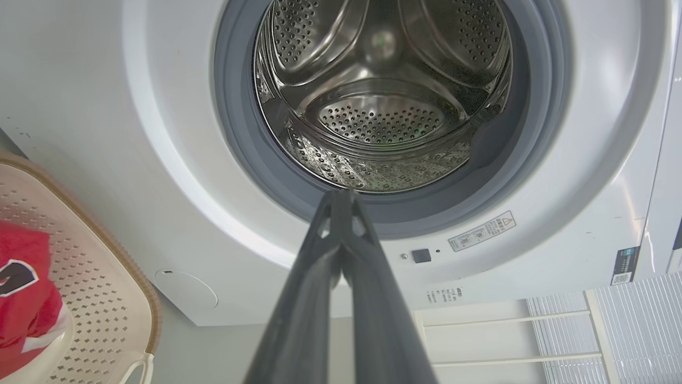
- how far away is the surface at column 163, row 221 from the camera in this shot
Answer in inches. Leave out the unit.
= 16.6
- how far away is the surface at column 546, row 201 from the camera in this shot
Answer in inches. Leave out the unit.
= 13.2
- how far away is the surface at column 163, row 243 from the camera in this shot
Answer in inches. Leave out the unit.
= 17.8
- how far away is the surface at column 169, row 267 from the camera in this shot
Answer in inches. Leave out the unit.
= 19.1
